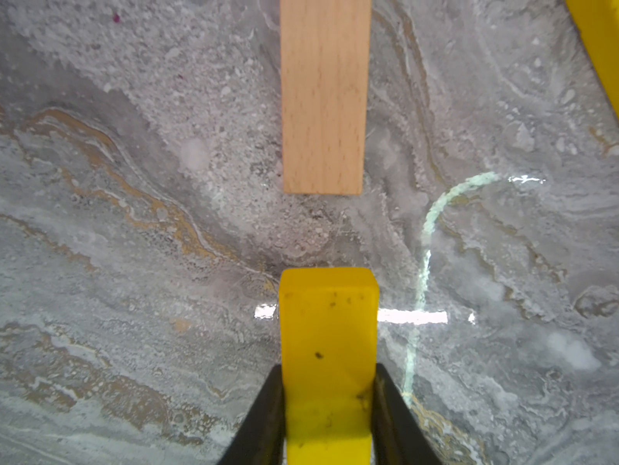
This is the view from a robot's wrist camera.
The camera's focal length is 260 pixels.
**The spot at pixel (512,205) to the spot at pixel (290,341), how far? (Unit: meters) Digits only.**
0.105

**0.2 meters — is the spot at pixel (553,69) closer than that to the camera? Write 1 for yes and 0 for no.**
1

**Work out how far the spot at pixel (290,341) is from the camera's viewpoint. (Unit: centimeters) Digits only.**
7.8

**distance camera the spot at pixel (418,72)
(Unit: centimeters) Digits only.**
9.6

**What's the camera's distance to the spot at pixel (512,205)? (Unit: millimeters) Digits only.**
105

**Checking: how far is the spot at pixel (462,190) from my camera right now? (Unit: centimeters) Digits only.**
10.5

